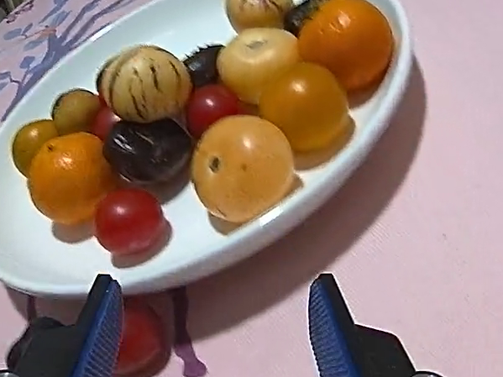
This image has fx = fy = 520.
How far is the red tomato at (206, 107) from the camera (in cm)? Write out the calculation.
Physical span ≈ 2.5 cm
Endpoints: (186, 120), (232, 92)
Apparent span = √((232 − 186)² + (120 − 92)²) = 54 px
Distance = focal length × physical span / apparent span = 520 × 2.5 / 54 = 24.1 cm
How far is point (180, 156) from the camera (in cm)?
24.1
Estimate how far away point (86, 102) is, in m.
0.279
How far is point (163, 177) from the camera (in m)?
0.236
